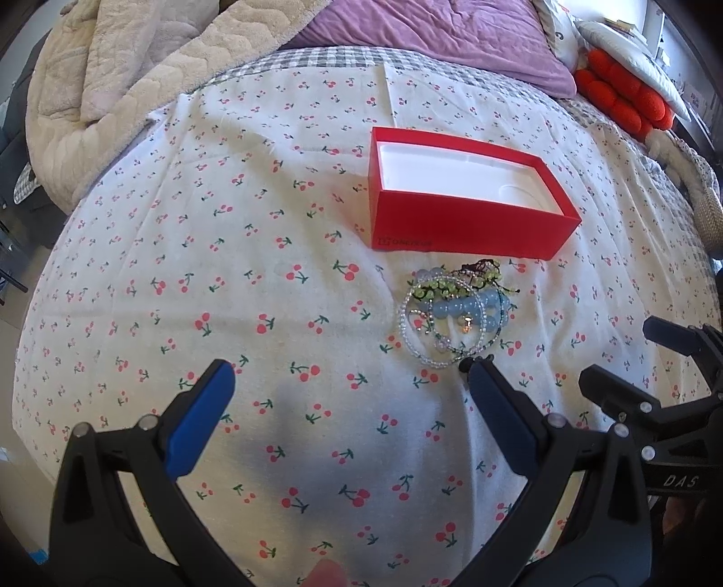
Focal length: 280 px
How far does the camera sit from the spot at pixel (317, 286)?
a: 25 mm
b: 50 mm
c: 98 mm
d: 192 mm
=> d
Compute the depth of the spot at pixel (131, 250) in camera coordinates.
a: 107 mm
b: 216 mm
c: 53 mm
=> b
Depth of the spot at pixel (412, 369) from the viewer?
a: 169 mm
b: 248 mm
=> a
